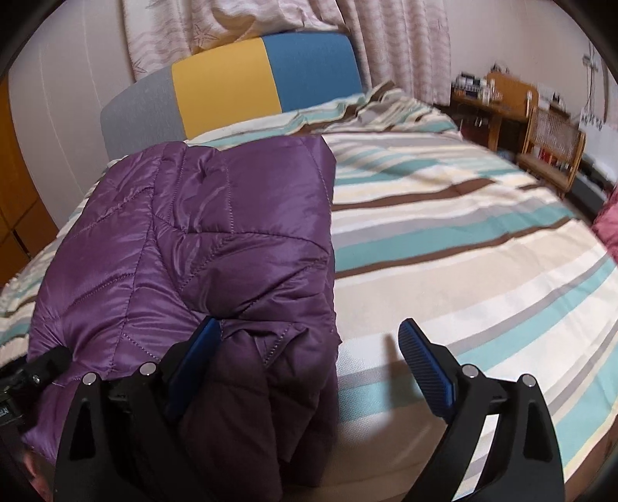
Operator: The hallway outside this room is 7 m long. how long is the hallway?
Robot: 7 m
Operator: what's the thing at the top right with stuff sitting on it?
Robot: It's a wooden desk or table with bottles and other small items on top.
Operator: By how much does the camera's distance to pixel [482, 164] exceed its distance to pixel [340, 207]?
Robot: 3.9 centimeters
Operator: Estimate the distance that separates the headboard @ [247, 93] and the bed @ [483, 270].
Robot: 92.7 centimeters
Operator: Please compute the straight-line distance between pixel [340, 207] and the purple quilted jacket @ [185, 247].
Robot: 15.4 centimeters
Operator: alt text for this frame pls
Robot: A two-fingered gripper at a bed with striped bedding and a purple quilted garment on it.
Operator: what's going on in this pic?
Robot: A gripper with black and blue fingers is up close to a purple quilted garment on a bed, with curtains behind and a cluttered table off to the right.
